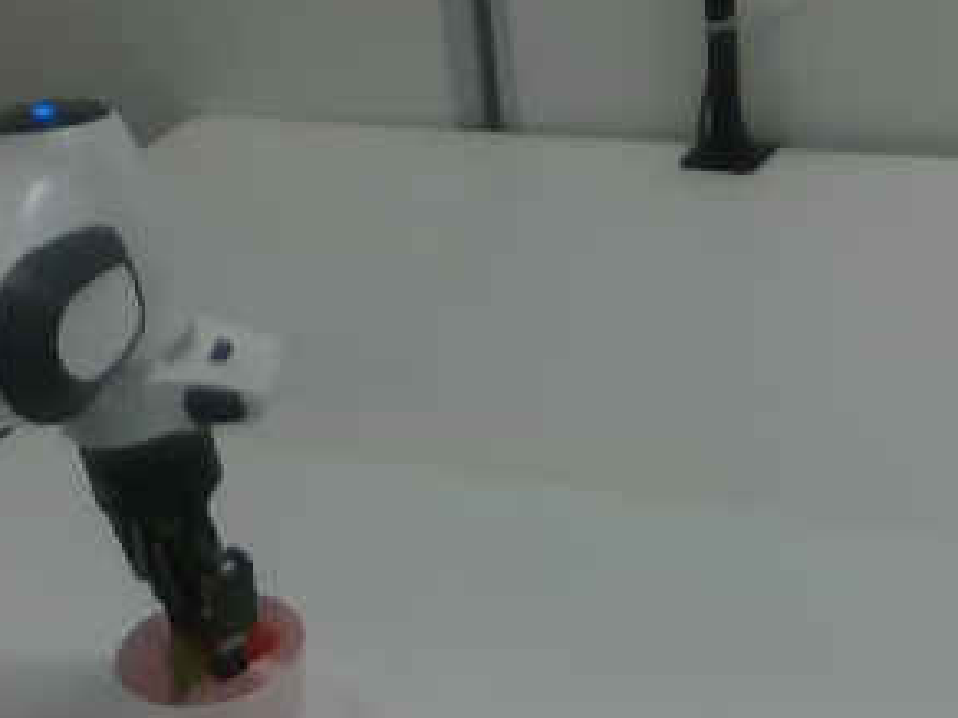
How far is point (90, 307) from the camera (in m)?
0.98
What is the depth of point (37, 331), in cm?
95.0
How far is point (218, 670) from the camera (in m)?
1.19
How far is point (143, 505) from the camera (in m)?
1.11
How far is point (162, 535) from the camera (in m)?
1.15
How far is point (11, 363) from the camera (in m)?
0.95
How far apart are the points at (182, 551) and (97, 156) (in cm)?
23.8
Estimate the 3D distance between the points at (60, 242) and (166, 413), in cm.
12.8
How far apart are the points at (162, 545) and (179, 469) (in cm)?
5.8
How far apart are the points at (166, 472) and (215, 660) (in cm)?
13.6
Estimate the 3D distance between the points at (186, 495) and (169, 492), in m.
0.01
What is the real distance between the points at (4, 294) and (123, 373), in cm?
12.1
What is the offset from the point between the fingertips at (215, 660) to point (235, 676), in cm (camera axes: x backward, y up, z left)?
2.8, -0.9, -1.5
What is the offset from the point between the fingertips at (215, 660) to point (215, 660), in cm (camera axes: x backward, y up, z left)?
3.5, 0.2, -0.4
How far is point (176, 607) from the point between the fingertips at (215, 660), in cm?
4.0
